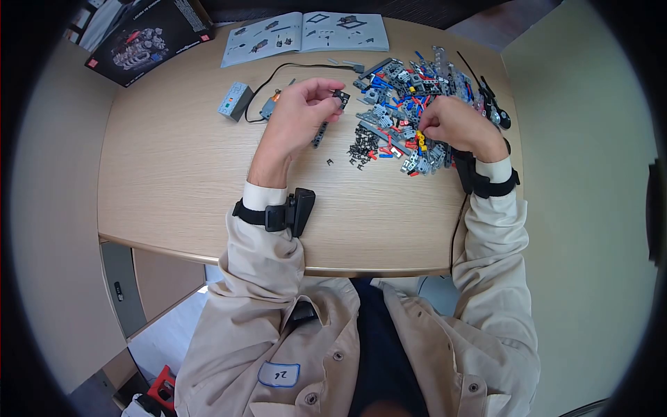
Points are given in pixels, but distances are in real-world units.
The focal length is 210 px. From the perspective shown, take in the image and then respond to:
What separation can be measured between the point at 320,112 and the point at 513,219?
0.31 m

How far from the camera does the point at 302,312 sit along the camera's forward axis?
0.995ft

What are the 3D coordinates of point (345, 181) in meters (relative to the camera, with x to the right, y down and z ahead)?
(0.011, -0.051, 0.348)

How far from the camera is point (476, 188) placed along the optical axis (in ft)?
0.87

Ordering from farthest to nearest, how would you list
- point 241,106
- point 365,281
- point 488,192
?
point 365,281 → point 241,106 → point 488,192

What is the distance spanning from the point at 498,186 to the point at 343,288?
32.7 cm

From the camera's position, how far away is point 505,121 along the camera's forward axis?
337mm

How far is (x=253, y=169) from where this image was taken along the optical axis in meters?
0.23

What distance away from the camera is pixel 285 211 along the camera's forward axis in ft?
0.89

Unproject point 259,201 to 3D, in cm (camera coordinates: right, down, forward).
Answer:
(-9.7, -1.4, 24.8)

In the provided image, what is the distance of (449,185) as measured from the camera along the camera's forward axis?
0.35 m

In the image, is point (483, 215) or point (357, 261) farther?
point (357, 261)

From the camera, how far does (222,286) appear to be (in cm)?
28.7

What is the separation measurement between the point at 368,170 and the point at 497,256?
10.17 inches

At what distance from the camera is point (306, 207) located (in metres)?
0.31

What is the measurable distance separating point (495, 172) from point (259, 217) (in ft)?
1.01

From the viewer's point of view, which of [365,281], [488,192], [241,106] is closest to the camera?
[488,192]

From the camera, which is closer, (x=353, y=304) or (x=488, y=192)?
(x=488, y=192)

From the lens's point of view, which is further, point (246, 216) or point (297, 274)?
point (297, 274)

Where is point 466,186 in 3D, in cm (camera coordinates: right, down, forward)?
(21.1, -4.4, 30.6)

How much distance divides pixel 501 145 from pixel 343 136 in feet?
0.81

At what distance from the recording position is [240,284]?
25.2 cm

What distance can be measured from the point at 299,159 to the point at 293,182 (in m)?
0.04
